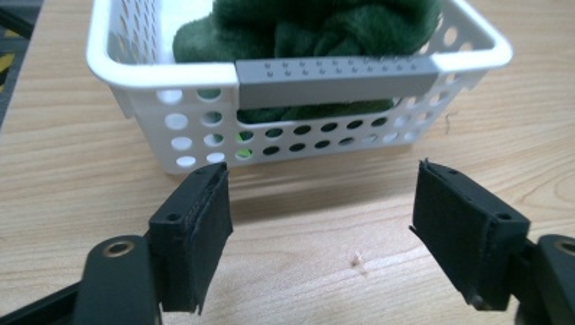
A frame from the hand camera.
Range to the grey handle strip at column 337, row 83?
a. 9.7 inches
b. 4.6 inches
b

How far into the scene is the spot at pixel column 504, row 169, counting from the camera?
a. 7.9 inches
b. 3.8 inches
a

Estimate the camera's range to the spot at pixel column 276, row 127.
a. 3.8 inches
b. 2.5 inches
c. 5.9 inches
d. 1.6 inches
c

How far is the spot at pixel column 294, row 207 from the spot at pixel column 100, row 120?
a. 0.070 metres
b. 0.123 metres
b

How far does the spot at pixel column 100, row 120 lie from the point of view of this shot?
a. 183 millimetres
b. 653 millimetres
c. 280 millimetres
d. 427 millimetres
a

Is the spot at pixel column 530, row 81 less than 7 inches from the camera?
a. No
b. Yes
a

